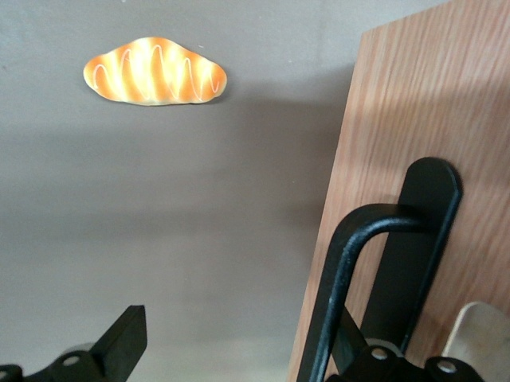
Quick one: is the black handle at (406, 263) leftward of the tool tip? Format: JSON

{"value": false}

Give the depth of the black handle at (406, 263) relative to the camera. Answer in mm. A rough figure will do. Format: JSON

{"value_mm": 136}

